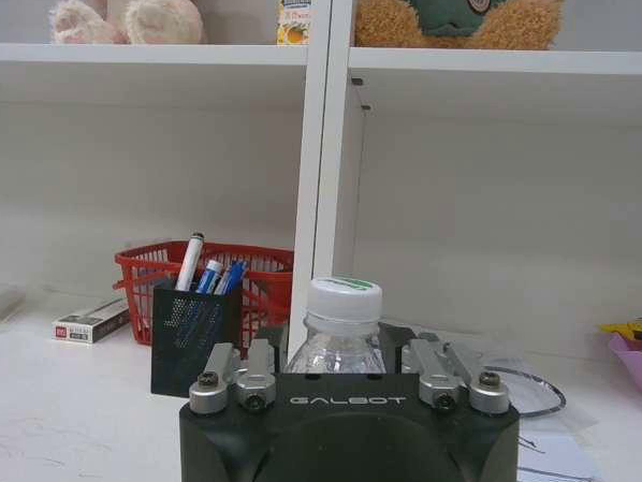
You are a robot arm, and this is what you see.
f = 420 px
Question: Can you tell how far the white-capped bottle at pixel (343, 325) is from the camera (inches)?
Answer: Estimated at 7.3 inches.

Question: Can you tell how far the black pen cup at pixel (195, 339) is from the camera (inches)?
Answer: Estimated at 16.0 inches.

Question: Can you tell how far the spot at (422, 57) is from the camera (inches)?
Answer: Estimated at 14.5 inches.

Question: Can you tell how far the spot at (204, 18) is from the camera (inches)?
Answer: Estimated at 25.0 inches.

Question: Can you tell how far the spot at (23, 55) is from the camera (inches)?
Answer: Estimated at 16.9 inches.

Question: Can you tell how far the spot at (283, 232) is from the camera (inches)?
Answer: Estimated at 25.4 inches.

